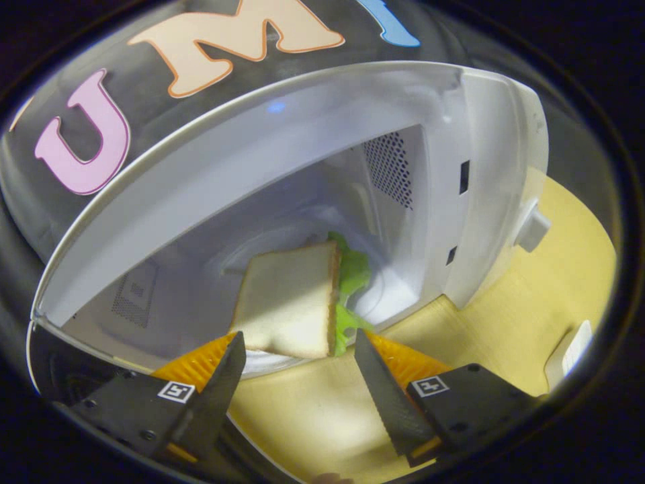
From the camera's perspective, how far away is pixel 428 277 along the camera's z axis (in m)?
0.164

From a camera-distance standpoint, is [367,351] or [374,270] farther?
[374,270]

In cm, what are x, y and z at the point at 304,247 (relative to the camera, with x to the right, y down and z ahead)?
(-2.0, 0.8, 24.8)

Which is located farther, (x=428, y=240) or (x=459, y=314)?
(x=459, y=314)

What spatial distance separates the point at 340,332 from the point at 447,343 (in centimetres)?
12.4

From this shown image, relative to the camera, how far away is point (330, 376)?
0.187 m

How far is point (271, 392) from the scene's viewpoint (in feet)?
0.596

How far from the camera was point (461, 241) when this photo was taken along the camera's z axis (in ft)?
0.460

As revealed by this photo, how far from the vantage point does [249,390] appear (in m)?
0.186

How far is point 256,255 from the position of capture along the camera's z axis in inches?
10.26

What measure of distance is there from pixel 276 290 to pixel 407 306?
133 mm

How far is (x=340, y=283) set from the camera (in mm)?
213

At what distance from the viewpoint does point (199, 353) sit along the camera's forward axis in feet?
0.305

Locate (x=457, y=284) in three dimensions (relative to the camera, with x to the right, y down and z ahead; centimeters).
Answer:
(13.8, 4.7, 18.1)

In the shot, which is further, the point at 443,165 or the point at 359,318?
the point at 359,318

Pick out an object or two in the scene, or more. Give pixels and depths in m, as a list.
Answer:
- sandwich (289,299): 0.200 m
- open microwave (470,168): 0.093 m

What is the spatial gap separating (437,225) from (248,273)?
0.676 ft

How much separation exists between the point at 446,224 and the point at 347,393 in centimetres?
20.1
